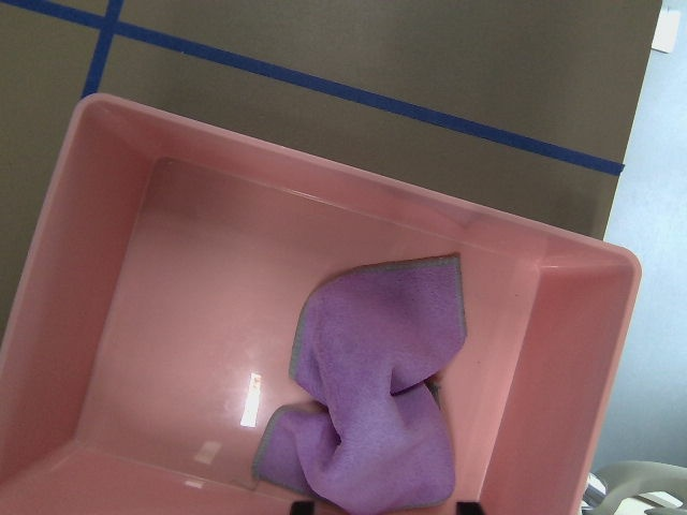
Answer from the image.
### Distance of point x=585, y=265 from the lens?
That's 12.7 in.

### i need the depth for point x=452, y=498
14.5 in, roughly.

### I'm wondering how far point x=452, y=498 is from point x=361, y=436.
Just about 4.4 in.

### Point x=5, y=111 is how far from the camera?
Estimated at 14.1 in.

